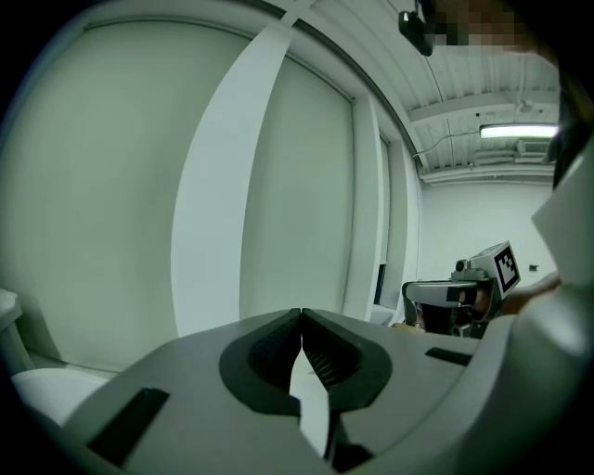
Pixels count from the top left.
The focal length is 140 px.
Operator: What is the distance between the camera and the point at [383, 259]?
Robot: 4.8 feet
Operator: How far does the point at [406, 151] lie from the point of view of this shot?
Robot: 5.2 feet
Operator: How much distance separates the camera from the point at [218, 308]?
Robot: 1.3 feet
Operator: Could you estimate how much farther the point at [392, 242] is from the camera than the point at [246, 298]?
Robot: 3.1 feet
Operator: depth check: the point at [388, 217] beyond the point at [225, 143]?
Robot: Yes
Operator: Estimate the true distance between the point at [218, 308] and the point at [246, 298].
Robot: 0.7 feet
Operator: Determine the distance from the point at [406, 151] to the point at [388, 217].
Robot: 4.0 feet
